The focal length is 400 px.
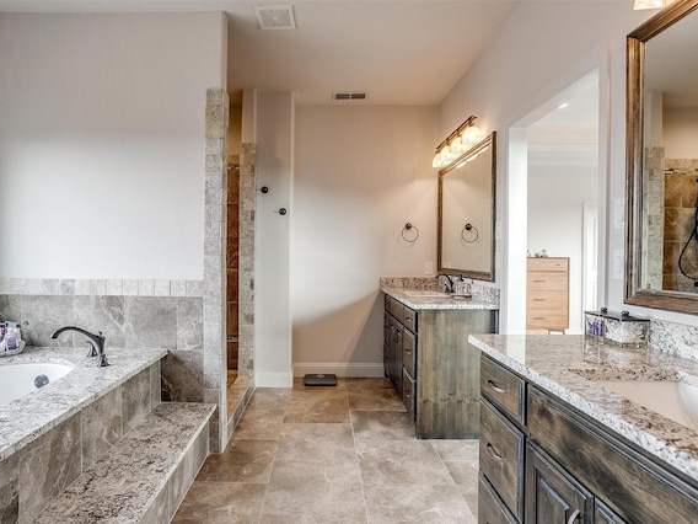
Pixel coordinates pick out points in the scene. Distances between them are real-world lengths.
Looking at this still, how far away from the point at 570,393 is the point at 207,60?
2564 mm

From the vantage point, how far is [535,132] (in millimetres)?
4681

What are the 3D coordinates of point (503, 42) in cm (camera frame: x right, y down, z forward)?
(101, -144, 268)

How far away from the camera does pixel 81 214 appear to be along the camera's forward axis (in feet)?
8.08

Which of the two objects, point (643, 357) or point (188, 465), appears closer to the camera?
point (643, 357)

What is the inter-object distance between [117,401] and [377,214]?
2850 mm

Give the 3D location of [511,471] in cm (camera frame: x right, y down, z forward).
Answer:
(54, 70, 137)

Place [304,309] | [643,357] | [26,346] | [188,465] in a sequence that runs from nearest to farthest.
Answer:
[643,357], [188,465], [26,346], [304,309]

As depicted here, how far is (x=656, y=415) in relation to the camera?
89 centimetres

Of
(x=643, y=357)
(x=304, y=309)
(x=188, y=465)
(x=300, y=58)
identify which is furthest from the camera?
(x=304, y=309)

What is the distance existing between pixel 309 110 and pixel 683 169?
11.0 ft

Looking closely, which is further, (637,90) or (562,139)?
(562,139)

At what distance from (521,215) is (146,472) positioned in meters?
2.51

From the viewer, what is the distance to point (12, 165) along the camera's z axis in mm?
2460

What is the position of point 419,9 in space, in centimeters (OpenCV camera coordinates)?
(43, -155, 249)

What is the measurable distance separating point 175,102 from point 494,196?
219 cm

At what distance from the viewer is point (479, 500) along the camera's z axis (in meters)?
1.65

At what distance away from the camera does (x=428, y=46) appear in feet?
9.63

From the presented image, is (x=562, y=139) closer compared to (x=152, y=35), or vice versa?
(x=152, y=35)

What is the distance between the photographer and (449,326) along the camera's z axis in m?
2.73

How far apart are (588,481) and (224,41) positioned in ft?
9.21

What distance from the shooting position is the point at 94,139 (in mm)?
2463

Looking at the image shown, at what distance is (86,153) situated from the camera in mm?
2463
